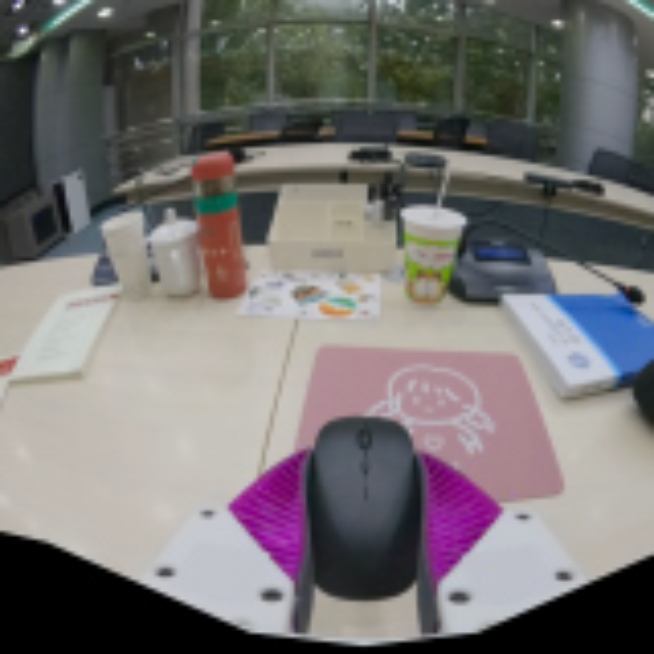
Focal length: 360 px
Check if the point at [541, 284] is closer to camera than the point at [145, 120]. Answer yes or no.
yes

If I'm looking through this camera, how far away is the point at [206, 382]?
0.41 m

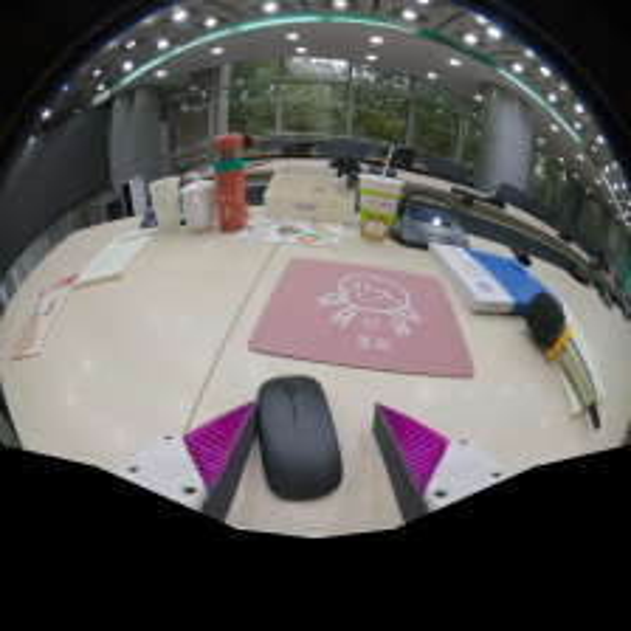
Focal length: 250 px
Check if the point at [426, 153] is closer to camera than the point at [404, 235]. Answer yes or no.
no

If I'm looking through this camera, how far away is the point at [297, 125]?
3.65 m

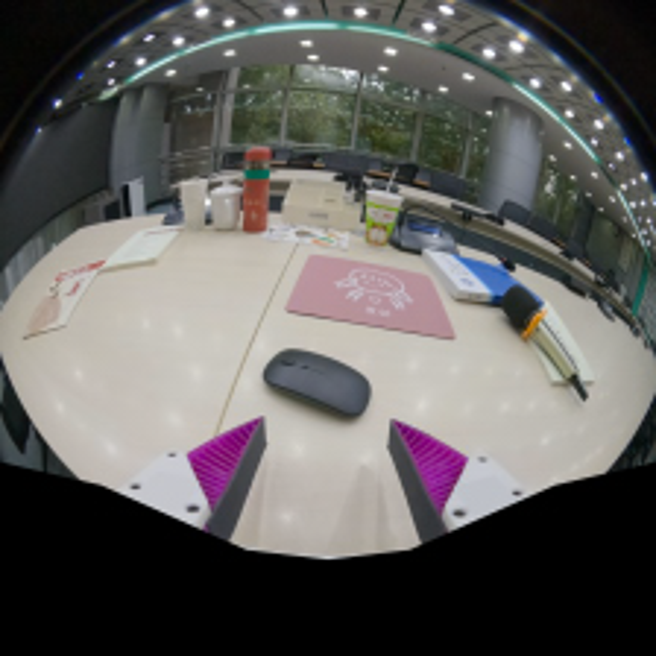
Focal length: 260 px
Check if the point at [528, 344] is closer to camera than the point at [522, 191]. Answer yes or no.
yes

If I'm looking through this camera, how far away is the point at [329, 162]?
2.57 m

